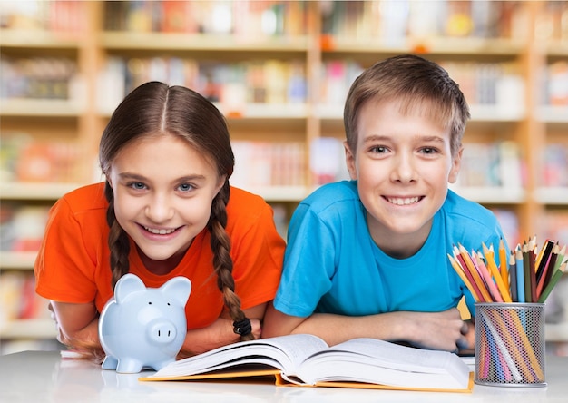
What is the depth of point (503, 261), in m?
0.845
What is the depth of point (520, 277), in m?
0.825
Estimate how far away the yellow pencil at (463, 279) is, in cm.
86.6
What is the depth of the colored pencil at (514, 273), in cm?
82.8
